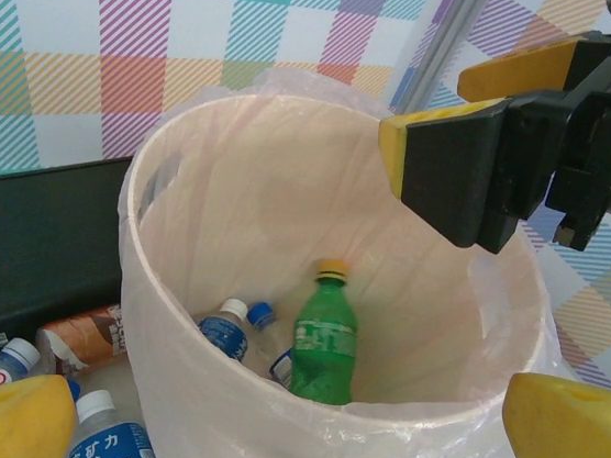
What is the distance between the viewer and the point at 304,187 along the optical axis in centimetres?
41.0

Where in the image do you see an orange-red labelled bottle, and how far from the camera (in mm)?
(81, 337), 394 mm

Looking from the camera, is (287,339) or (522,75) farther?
(287,339)

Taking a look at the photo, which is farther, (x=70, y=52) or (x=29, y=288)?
(x=70, y=52)

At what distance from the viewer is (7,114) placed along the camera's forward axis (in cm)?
54.3

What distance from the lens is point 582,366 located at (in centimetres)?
71.9

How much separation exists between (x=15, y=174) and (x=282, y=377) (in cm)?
39.2

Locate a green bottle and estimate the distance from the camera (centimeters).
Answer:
[323,344], 40.0 centimeters

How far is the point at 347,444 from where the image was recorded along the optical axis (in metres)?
0.169

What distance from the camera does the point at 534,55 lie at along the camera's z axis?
235 millimetres

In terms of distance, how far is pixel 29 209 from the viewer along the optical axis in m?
0.467

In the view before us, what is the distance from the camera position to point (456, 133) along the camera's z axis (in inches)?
6.60

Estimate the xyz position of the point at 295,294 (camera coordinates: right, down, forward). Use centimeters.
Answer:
(-1.3, 7.7, 50.4)

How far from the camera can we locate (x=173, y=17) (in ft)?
1.843

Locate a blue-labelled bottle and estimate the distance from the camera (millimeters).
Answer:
(222, 331), 444 millimeters

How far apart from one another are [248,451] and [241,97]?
0.240 metres

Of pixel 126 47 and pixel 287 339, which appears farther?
pixel 126 47

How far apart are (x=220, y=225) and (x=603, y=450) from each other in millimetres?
361

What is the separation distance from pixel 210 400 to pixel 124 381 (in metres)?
0.313

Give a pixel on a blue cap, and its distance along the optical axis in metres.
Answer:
[259,316], 0.508 metres

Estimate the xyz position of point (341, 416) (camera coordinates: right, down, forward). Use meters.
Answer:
(0.014, 0.075, 0.172)
